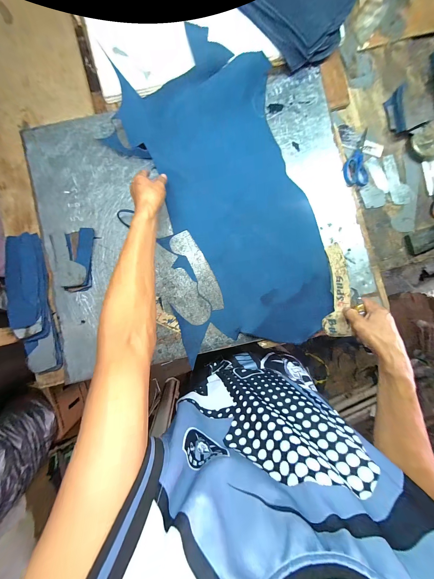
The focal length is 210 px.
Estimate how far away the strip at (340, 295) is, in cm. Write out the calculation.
Edge pixels: (334, 243), (337, 337)
Real span ≈ 21.1 cm
Span in pixels = √((337 − 334)² + (337 − 243)²) = 94 px
Depth = focal length × real span ÷ span in pixels = 210 × 21.1 ÷ 94 = 47.1 cm
